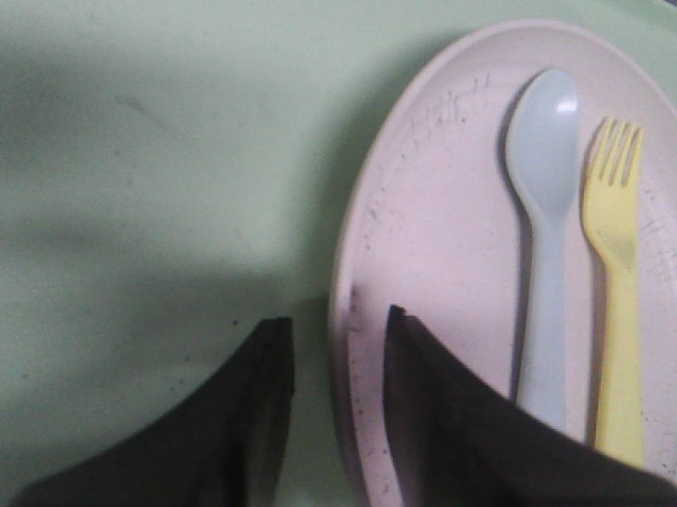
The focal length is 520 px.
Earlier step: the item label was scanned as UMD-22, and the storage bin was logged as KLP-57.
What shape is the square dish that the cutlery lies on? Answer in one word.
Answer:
Round
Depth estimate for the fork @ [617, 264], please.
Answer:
19.8 centimeters
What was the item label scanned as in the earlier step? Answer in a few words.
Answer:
It was UMD-22.
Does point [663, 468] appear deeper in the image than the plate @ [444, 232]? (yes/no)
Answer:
yes
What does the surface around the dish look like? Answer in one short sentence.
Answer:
It is a plain, dull greenish surface with some small dark specks.
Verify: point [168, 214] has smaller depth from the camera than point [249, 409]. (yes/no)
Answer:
no
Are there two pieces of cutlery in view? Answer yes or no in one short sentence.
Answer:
Yes, two pieces of cutlery are in view.
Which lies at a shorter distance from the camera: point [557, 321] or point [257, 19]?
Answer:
point [257, 19]
